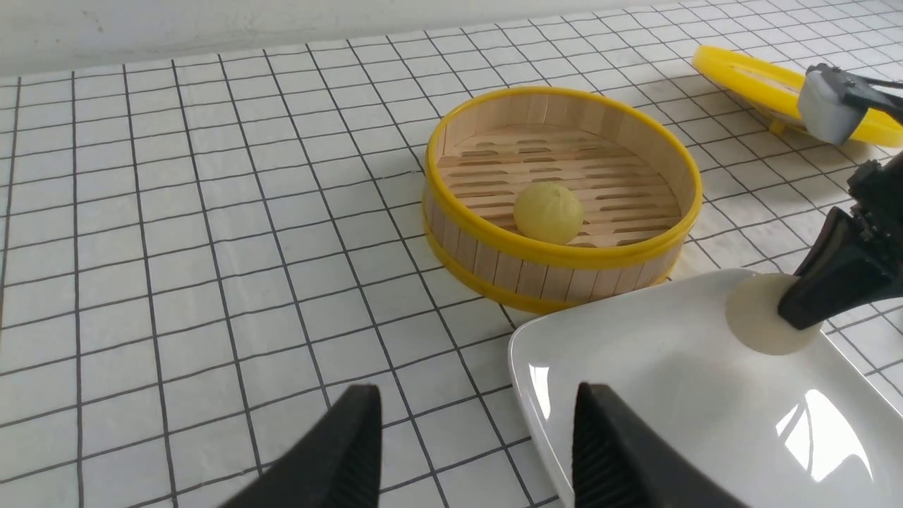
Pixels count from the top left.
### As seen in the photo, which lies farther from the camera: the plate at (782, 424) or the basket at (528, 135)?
I'd go with the basket.

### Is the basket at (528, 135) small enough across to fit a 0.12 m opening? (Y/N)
N

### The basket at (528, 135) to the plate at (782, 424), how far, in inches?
My estimate is 12.8 in.

